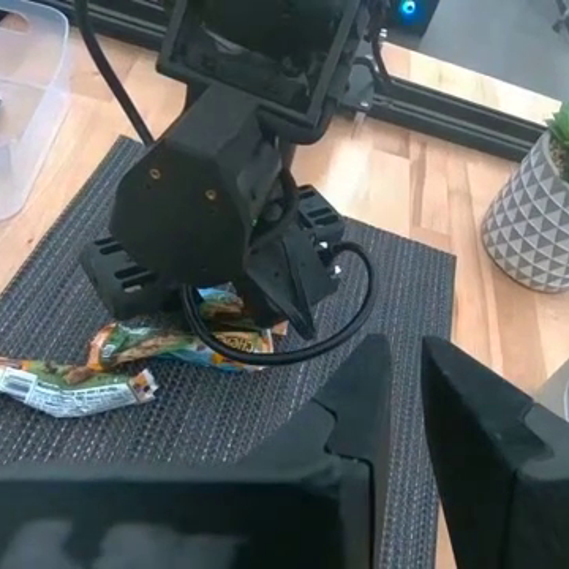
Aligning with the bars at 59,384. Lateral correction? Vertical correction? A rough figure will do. Relative to where the gripper currently aims, the bars at 59,384 lie 8 inches left and 5 inches down.
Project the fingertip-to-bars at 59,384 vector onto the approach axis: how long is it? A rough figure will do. The along-axis distance from the fingertips to the bars at 59,384 works out to 8 inches.
